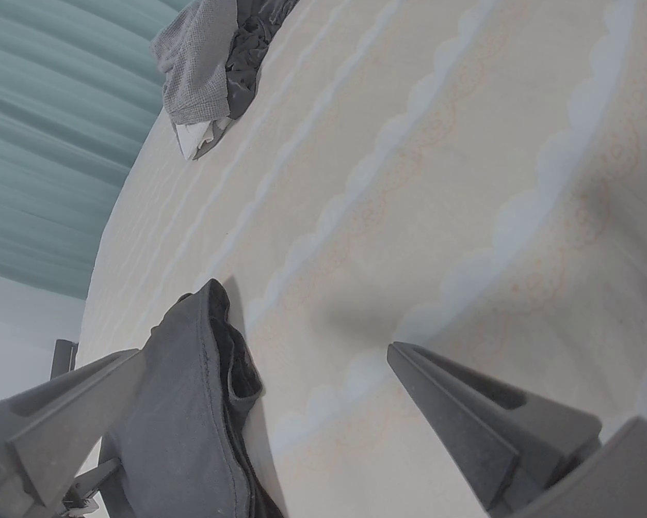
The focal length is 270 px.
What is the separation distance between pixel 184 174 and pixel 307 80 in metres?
0.258

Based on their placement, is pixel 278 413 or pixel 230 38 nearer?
pixel 278 413

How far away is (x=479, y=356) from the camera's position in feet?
0.302

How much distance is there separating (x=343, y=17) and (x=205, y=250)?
0.858 feet

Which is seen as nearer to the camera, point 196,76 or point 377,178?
point 377,178

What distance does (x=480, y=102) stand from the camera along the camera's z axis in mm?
107

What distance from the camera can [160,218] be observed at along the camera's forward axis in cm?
39.2

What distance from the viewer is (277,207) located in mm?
188

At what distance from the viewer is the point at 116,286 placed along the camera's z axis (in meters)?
0.523

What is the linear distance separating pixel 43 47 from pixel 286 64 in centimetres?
162.1

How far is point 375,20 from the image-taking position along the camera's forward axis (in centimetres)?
16.0

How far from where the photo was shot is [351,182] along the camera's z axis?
0.149m

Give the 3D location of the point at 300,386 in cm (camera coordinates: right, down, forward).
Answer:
(-1.0, 6.8, 13.9)

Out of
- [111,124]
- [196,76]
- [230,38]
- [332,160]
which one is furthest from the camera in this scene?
[111,124]

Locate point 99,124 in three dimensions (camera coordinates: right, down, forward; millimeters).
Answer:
(-1271, -756, 1061)

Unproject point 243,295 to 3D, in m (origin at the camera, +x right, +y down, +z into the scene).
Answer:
(-0.057, 0.028, 0.190)

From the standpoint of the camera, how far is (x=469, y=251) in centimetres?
10.3

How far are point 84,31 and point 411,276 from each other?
1.717m

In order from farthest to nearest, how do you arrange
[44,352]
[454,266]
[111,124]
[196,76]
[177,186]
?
[44,352]
[111,124]
[177,186]
[196,76]
[454,266]

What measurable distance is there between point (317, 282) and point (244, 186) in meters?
0.129

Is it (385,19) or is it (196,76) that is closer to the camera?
(385,19)

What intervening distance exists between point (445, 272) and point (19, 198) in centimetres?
233.0

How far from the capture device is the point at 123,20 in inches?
29.27
